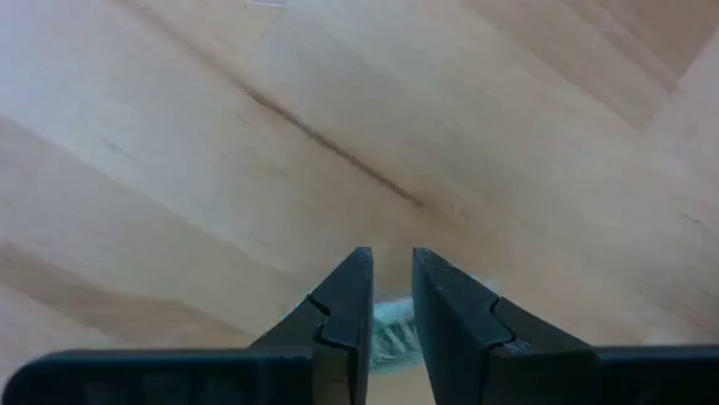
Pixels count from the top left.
Along the camera's viewing axis, the packet seen at (x=391, y=330) is 12 cm out.
Pixel (x=596, y=89) lies at roughly 11 cm from the camera.
The photo places pixel (x=562, y=273) at a depth of 12 cm.
The vector from pixel (x=596, y=89) to the packet seen at (x=391, y=330) has a length of 9 cm.
Pixel (x=703, y=219) has a depth from the camera of 12 cm.
The distance from the camera to pixel (x=73, y=108) is 10 cm.
The distance separating pixel (x=75, y=289) and pixel (x=73, y=108) is roughly 5 cm.
